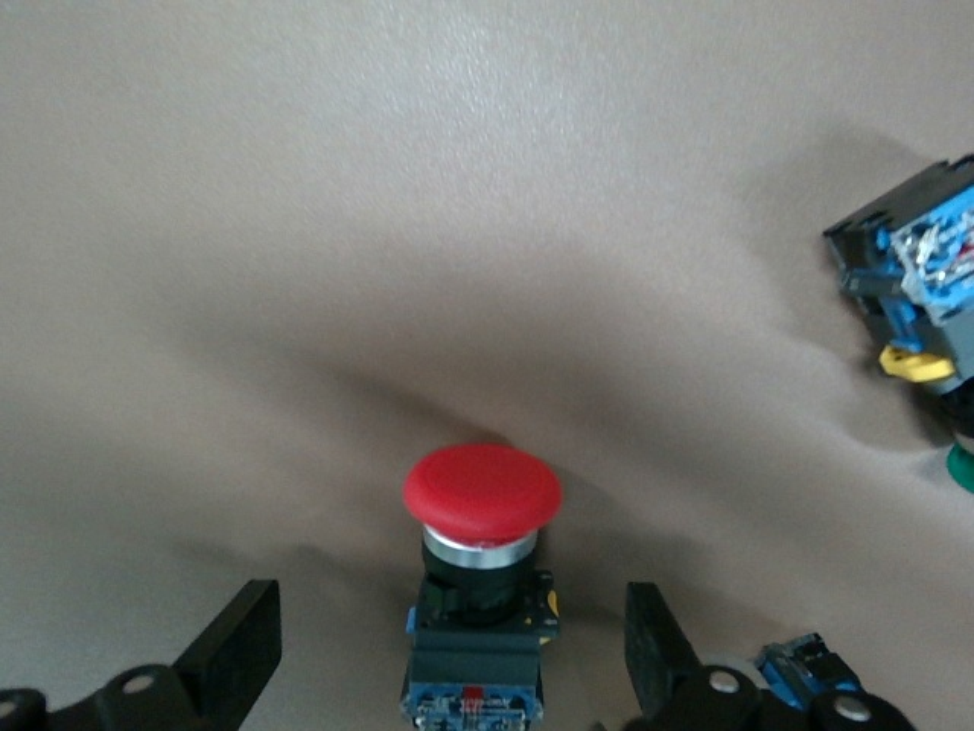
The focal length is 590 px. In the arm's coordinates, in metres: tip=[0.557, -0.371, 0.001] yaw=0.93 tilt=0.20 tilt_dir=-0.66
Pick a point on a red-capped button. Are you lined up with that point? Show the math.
Red-capped button: pixel (483, 565)
Going straight down, the gripper lands at: (454, 595)
Offset right in the image ≈ 0.008 m
Offset up in the image ≈ 0.022 m
Image right, in the arm's axes = (cos(yaw), sin(yaw)) = (cos(0.93), sin(0.93)) = (0.598, 0.802)
Image up, in the arm's axes = (-sin(yaw), cos(yaw)) = (-0.802, 0.598)
Move = offset right × image right + offset up × image up = 0.008 × (0.598, 0.802) + 0.022 × (-0.802, 0.598) = (-0.013, 0.020) m
Target = tip + move = (0.557, -0.371) + (-0.013, 0.020) = (0.544, -0.351) m
Length of the move = √((-0.013)² + 0.020²) = 0.024 m
Lined up (within 0.02 m)? 0.024 ≥ 0.02, so no
